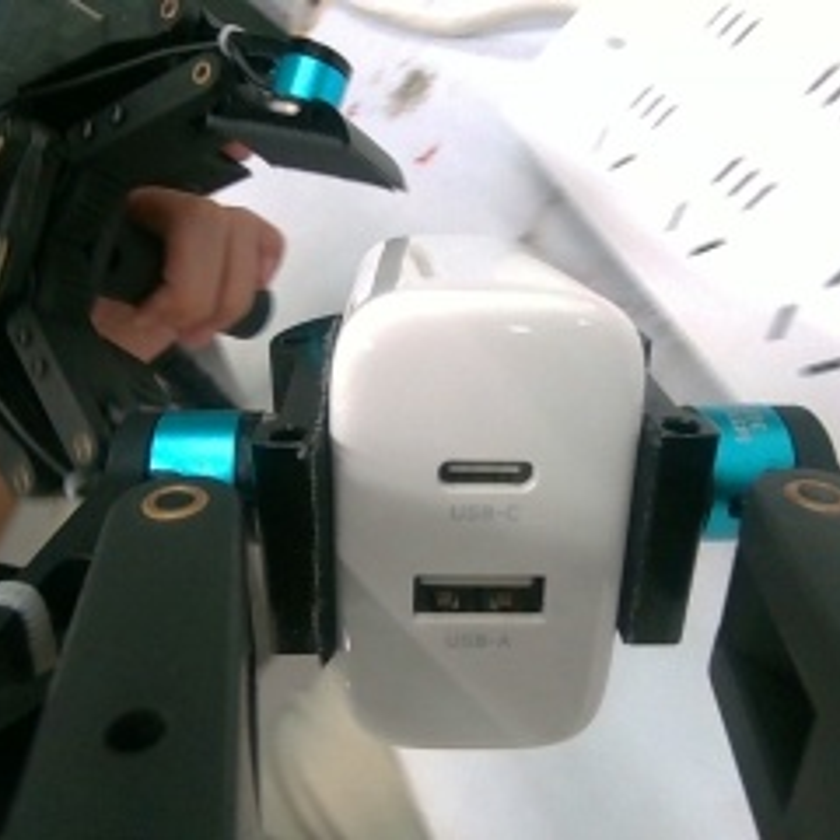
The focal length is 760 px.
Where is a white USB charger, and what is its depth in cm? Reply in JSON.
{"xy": [474, 509], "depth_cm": 8.7}
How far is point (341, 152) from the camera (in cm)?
16.5
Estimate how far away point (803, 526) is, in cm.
7.1
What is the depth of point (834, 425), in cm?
13.3
